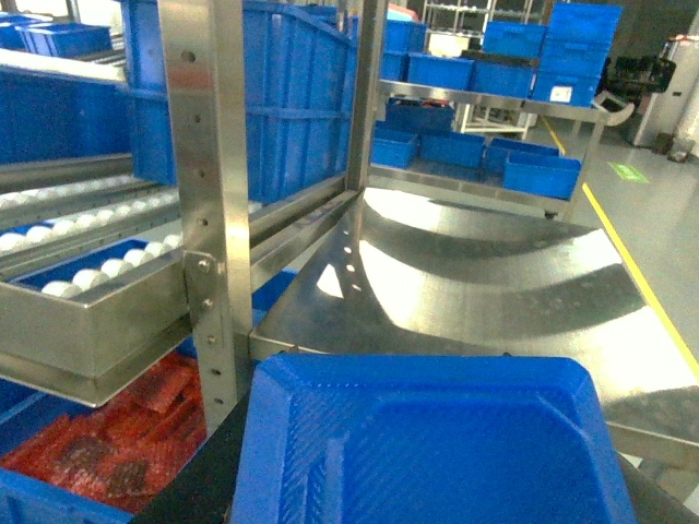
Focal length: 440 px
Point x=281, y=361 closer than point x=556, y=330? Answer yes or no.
yes
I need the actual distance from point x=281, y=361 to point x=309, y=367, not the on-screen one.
0.6 centimetres
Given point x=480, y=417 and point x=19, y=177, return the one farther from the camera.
point x=19, y=177
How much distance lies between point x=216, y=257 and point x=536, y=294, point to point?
49.3 centimetres
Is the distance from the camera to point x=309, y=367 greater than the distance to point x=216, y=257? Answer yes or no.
no
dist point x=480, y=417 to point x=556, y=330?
60.2 centimetres
